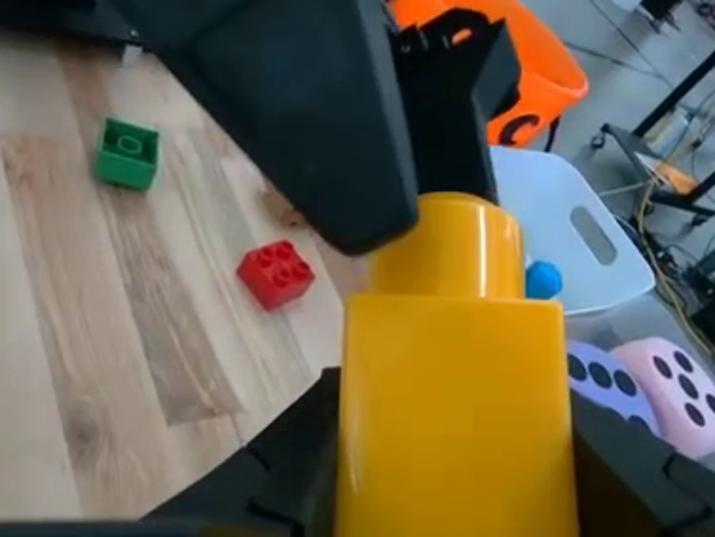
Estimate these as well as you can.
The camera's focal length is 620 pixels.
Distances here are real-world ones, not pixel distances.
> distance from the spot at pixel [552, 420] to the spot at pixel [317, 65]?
~5.5 centimeters
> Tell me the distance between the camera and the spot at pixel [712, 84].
~349.5 centimeters
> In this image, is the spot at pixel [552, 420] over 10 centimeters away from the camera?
No
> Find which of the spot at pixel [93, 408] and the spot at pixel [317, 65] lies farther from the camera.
The spot at pixel [93, 408]
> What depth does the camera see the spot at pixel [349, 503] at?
~7.8 centimeters
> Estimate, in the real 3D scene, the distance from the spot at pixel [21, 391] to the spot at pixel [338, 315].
~18.2 centimeters
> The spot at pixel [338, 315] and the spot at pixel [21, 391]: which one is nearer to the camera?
The spot at pixel [21, 391]
